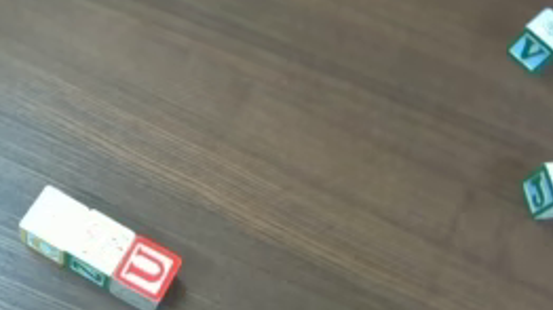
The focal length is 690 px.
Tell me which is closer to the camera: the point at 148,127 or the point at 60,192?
the point at 60,192

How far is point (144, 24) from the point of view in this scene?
1.596 feet

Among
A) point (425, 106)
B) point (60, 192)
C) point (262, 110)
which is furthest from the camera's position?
point (425, 106)

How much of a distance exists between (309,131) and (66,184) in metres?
0.169

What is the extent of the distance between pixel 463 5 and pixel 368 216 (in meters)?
0.207

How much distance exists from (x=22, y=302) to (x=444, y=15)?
1.253 feet

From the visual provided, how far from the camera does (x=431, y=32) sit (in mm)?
552

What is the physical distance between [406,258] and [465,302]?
0.148ft

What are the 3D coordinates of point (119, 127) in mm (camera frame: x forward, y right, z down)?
(444, -104, -18)

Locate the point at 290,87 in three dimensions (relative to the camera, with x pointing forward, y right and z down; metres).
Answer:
(0.494, 0.008, -0.047)

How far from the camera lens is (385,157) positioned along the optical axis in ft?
1.607

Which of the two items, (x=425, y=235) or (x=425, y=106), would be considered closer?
(x=425, y=235)

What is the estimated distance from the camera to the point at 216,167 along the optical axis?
1.480 feet

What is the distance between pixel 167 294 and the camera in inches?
15.91

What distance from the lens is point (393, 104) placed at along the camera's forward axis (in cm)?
51.1

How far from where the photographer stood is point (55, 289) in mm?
386

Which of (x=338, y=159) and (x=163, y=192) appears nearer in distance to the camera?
(x=163, y=192)

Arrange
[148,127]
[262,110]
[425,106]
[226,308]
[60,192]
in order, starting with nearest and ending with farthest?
1. [60,192]
2. [226,308]
3. [148,127]
4. [262,110]
5. [425,106]

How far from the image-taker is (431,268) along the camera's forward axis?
46.1cm

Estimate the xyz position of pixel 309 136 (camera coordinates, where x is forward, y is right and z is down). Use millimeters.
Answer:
(481, 20, -13)

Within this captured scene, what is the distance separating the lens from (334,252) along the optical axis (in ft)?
1.467

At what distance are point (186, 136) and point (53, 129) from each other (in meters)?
0.088

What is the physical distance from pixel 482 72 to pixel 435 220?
133 mm
